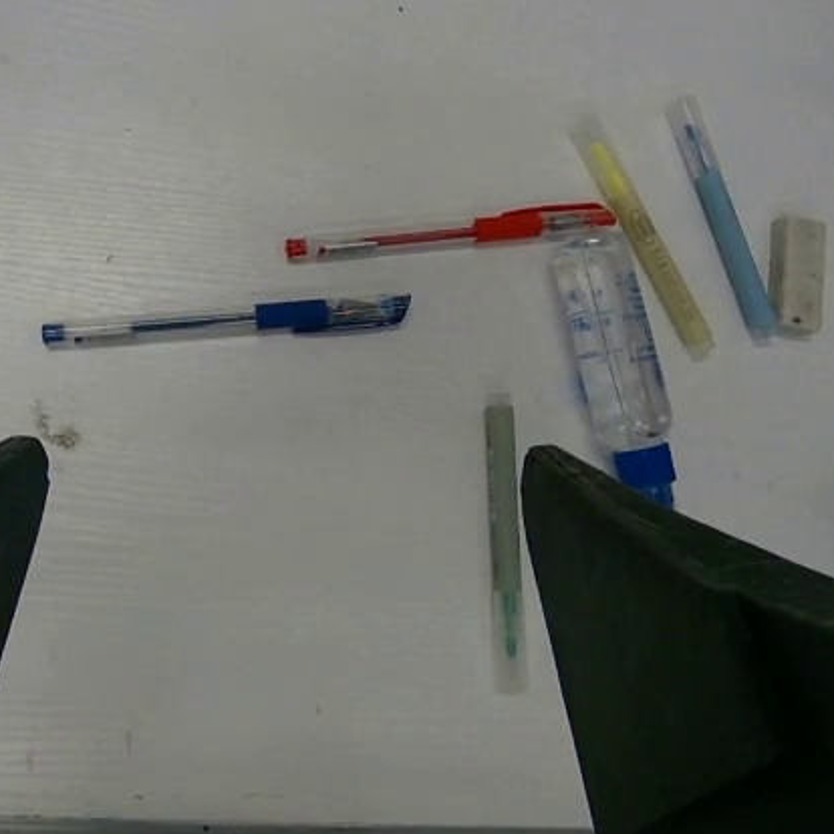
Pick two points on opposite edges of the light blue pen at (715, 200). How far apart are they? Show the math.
Physical size ≈ 12.0 cm
Endpoints: (678, 99), (766, 336)
Apparent size = √((766 − 678)² + (336 − 99)²) = 253 px
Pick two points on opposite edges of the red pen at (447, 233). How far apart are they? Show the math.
Physical size ≈ 14.8 cm
Endpoints: (286, 254), (610, 213)
Apparent size = √((610 − 286)² + (254 − 213)²) = 327 px
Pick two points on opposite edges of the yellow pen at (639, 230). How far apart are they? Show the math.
Physical size ≈ 12.1 cm
Endpoints: (582, 122), (705, 355)
Apparent size = √((705 − 582)² + (355 − 122)²) = 263 px
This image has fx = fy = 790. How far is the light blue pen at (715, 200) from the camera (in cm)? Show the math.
Depth = focal length × physical size ÷ apparent size = 790 × 12.0 ÷ 253 = 37.5 cm
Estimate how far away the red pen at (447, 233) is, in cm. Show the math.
Depth = focal length × physical size ÷ apparent size = 790 × 14.8 ÷ 327 = 35.8 cm
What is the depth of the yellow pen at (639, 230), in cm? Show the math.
Depth = focal length × physical size ÷ apparent size = 790 × 12.1 ÷ 263 = 36.3 cm
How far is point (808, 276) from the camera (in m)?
0.359
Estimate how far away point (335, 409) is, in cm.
32.5
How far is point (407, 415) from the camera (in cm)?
32.9
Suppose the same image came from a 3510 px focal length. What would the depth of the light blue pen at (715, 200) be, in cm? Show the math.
Depth = focal length × physical size ÷ apparent size = 3510 × 12.0 ÷ 253 = 166.5 cm
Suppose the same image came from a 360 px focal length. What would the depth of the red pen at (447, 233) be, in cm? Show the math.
Depth = focal length × physical size ÷ apparent size = 360 × 14.8 ÷ 327 = 16.3 cm
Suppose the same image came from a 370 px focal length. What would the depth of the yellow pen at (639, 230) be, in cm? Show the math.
Depth = focal length × physical size ÷ apparent size = 370 × 12.1 ÷ 263 = 17.0 cm
